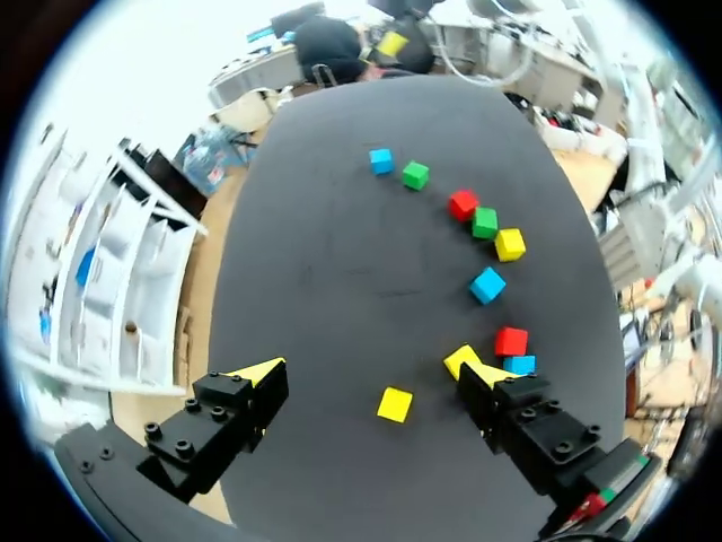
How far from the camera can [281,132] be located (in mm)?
504

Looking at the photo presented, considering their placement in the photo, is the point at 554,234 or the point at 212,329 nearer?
the point at 554,234

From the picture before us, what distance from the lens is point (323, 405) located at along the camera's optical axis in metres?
0.264

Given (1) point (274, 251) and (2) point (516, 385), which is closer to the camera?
(2) point (516, 385)

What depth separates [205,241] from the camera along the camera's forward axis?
4.629 ft

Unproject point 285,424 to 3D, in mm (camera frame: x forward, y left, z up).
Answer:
(259, 115, -198)

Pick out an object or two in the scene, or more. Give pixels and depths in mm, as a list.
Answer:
- yellow cube (395, 404): 228 mm

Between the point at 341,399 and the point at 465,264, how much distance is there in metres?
0.236

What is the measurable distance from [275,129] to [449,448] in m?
0.764

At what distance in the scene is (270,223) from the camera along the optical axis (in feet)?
1.263

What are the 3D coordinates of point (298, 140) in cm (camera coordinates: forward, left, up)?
(47.0, 17.1, 31.6)

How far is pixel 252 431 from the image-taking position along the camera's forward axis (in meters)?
0.065

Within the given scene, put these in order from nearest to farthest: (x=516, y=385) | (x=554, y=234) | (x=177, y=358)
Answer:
(x=516, y=385) < (x=554, y=234) < (x=177, y=358)

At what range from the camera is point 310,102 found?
0.552 metres

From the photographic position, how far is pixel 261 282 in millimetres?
343

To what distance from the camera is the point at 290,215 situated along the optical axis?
15.05 inches

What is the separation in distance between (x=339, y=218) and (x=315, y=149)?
0.208m

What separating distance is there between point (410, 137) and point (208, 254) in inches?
60.50
